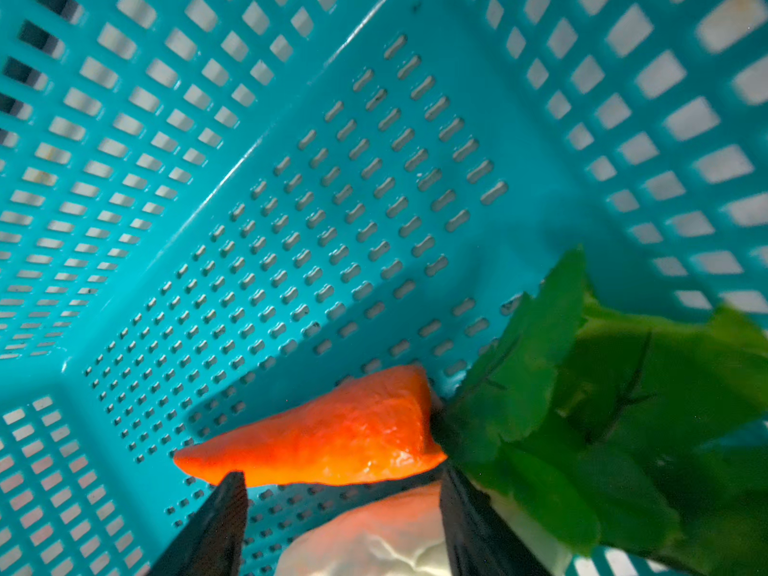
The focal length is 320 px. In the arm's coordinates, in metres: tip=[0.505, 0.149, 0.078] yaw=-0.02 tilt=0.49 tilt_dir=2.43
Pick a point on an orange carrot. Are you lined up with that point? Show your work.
Orange carrot: at (354, 437)
Spot straight below the gripper: (356, 450)
Gap right in the image ≈ -0.001 m
Gap up in the image ≈ 0.003 m
Image right, in the arm's axes = (cos(yaw), sin(yaw)) = (cos(-0.02), sin(-0.02)) = (1.000, -0.020)
Image up, in the arm's axes = (-sin(yaw), cos(yaw)) = (0.020, 1.000)
Move = gap right · image right + gap up · image up = -0.001 · (1.000, -0.020) + 0.003 · (0.020, 1.000) = (-0.001, 0.003) m
Goal = tip + move = (0.505, 0.149) + (-0.001, 0.003) = (0.504, 0.152) m
Length of the move = √((-0.001)² + 0.003²) = 0.003 m
Lined up (within 0.02 m)? 0.003 < 0.02, so yes
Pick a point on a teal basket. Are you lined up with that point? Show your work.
Teal basket: at (204, 207)
Spot straight below the gripper: (356, 450)
Gap right in the image ≈ -0.092 m
Gap up in the image ≈ 0.082 m
Image right, in the arm's axes = (cos(yaw), sin(yaw)) = (cos(-0.02), sin(-0.02)) = (1.000, -0.020)
Image up, in the arm's axes = (-sin(yaw), cos(yaw)) = (0.020, 1.000)
Move = gap right · image right + gap up · image up = -0.092 · (1.000, -0.020) + 0.082 · (0.020, 1.000) = (-0.090, 0.084) m
Goal = tip + move = (0.505, 0.149) + (-0.090, 0.084) = (0.415, 0.233) m
Length of the move = √((-0.090)² + 0.084²) = 0.123 m
Lined up (within 0.02 m)? 0.123 ≥ 0.02, so no
